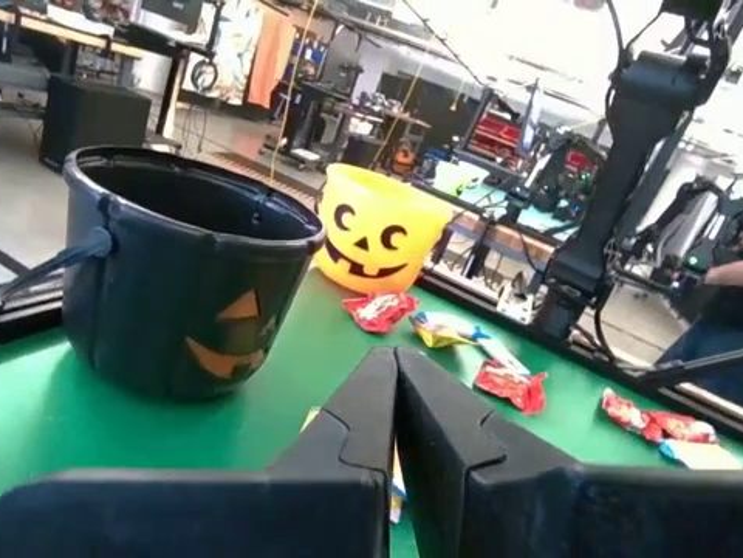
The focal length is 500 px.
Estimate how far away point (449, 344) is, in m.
0.591
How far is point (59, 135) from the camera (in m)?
3.063
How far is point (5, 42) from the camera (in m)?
2.972
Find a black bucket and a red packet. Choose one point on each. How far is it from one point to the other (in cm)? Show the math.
Black bucket: pixel (195, 242), depth ≈ 26.8 cm
Red packet: pixel (376, 310), depth ≈ 57.5 cm
Offset in the image plane ≈ 12.4 cm
Depth offset = 57.5 − 26.8 = 30.7 cm
Distance = √(offset in the image plane² + depth offset²) = √(12.4² + 30.7²) = 33.1 cm
